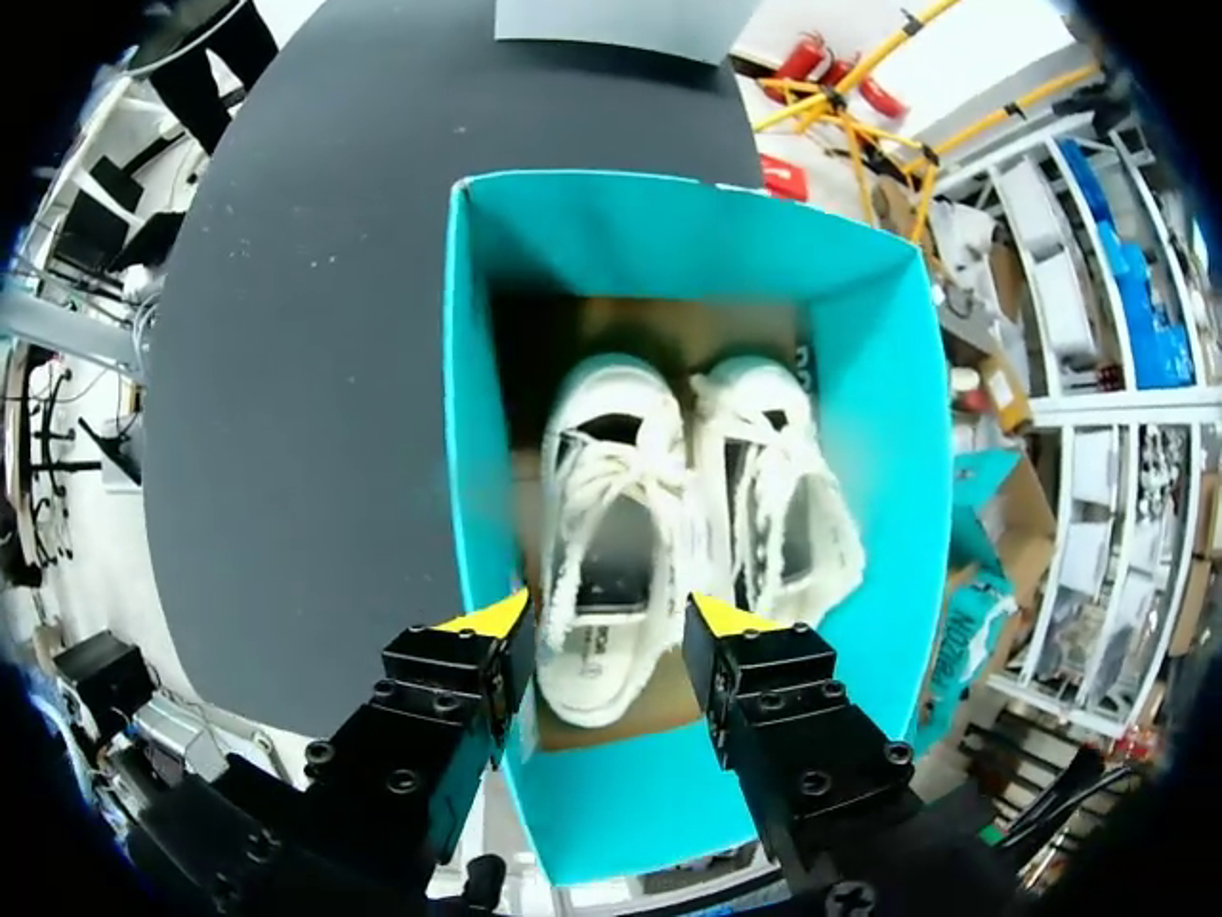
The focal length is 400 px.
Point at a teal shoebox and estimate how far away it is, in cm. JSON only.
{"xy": [579, 220], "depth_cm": 18.1}
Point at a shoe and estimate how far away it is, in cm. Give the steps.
Location: (613, 476)
Edge pixels: (545, 540), (683, 543)
Span in the image = √((683 − 545)² + (543 − 540)²) = 138 px
True span ≈ 7.9 cm
Distance from the camera = focal length × true span / span in the image = 400 × 7.9 / 138 = 22.9 cm
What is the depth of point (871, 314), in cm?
24.6
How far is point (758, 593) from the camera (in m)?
0.232
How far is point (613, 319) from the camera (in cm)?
29.9
